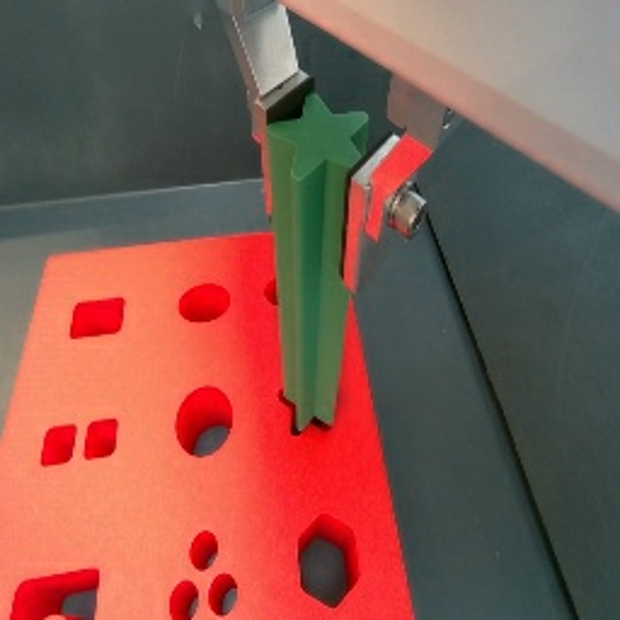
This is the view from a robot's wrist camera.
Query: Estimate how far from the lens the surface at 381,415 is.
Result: around 29.4 centimeters
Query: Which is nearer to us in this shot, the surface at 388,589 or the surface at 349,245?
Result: the surface at 349,245
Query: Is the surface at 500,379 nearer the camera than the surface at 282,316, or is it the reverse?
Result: the surface at 282,316
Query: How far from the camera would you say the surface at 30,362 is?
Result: around 24.7 centimeters
